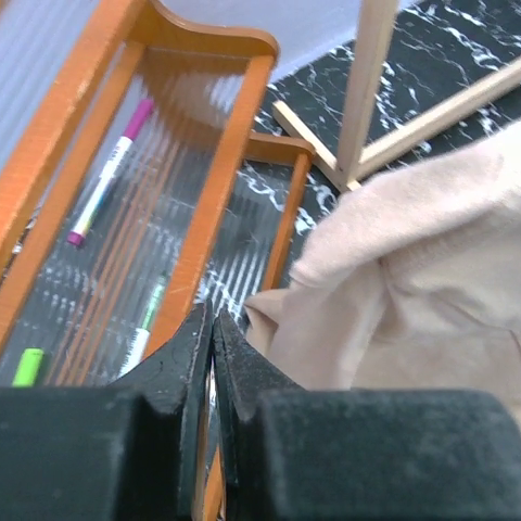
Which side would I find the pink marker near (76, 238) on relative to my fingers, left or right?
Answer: Should be left.
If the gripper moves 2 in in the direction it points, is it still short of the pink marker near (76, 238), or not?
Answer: Yep.
